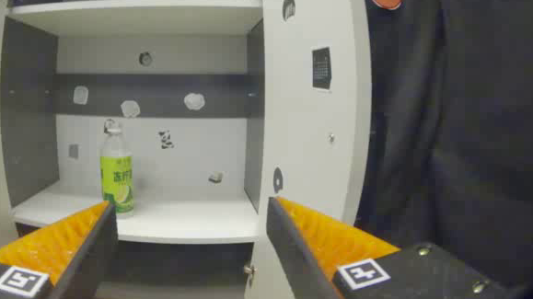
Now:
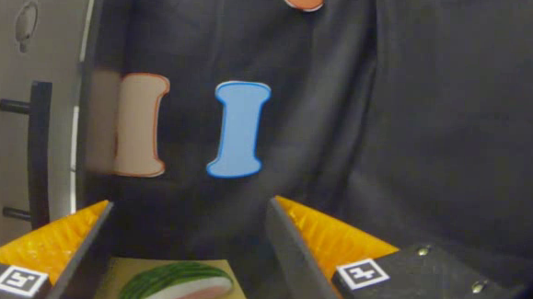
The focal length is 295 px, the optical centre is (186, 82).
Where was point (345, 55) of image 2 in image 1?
[424, 47]
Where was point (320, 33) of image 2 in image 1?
[403, 28]
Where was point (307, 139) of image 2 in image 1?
[402, 124]
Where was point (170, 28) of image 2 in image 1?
hidden
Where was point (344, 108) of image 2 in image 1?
[426, 94]
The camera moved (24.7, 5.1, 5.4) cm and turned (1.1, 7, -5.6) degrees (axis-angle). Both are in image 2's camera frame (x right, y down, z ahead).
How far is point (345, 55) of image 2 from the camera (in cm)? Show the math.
Match in image 1: (424, 47)
Lens distortion: too large to triangulate
Estimated depth ≈ 85.7 cm
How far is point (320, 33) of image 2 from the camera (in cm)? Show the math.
Match in image 1: (403, 28)
Lens distortion: too large to triangulate
Estimated depth ≈ 87.4 cm
